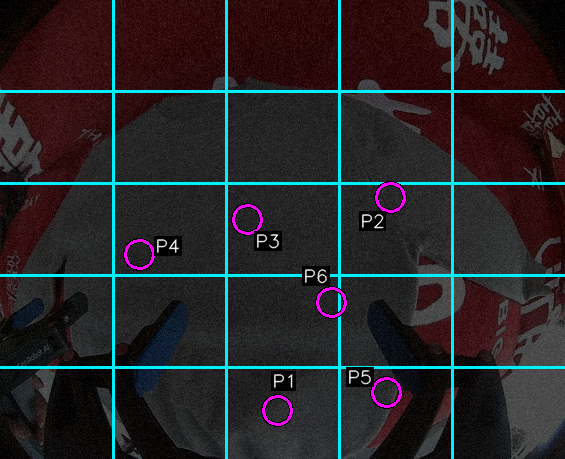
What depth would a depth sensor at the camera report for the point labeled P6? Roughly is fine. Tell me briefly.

160 mm or so.

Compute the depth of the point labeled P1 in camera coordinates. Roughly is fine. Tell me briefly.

The point labeled P1 sits about 142 mm away.

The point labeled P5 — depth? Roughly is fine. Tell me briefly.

The depth is 138 mm.

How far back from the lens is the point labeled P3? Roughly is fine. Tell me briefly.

Roughly 184 mm.

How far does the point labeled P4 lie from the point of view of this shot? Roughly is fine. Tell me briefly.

That's 186 mm.

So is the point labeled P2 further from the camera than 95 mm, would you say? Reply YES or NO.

YES

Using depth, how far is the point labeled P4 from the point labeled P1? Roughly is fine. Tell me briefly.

My estimate is 194 mm.

